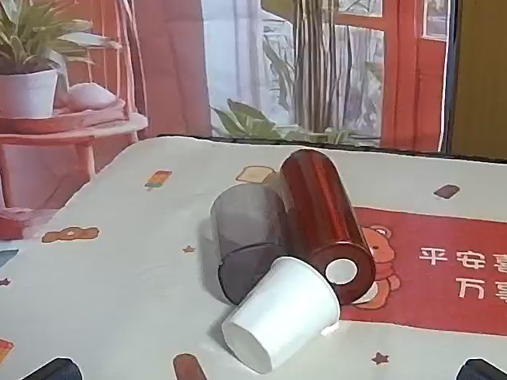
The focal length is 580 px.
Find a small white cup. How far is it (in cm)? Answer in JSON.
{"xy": [291, 305], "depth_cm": 39.8}
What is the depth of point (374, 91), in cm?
88.5
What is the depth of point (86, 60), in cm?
88.7
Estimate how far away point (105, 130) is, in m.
0.945
